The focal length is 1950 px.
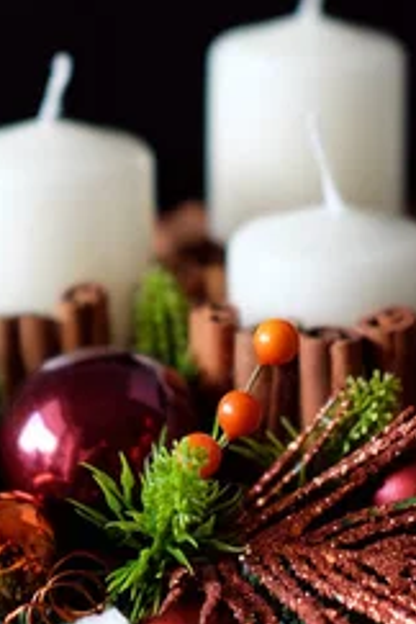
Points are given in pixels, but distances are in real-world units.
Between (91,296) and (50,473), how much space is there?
0.14 m

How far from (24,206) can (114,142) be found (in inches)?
2.4

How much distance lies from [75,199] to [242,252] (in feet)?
0.28

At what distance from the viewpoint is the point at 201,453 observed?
0.64 m

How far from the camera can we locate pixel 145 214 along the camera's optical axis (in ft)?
2.89

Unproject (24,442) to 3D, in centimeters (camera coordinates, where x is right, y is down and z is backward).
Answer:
(-7, 5, -71)

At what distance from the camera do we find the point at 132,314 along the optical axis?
2.87 feet

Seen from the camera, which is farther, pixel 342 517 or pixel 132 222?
pixel 132 222

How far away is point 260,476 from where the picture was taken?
2.37 ft

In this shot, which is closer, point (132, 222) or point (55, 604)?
point (55, 604)

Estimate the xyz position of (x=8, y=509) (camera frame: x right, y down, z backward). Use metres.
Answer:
(-0.07, 0.07, -0.68)

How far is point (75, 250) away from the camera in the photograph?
2.81 feet

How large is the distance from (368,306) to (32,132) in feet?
0.62

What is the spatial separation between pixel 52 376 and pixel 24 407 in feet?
0.05

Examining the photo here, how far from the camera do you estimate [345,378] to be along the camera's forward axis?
75 centimetres

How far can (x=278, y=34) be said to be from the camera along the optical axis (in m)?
0.97

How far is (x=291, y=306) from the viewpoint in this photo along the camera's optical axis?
80cm

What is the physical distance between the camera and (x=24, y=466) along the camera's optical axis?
2.34ft

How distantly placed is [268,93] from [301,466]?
0.30 m

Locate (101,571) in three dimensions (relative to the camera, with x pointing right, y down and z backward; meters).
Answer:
(-0.04, 0.09, -0.70)
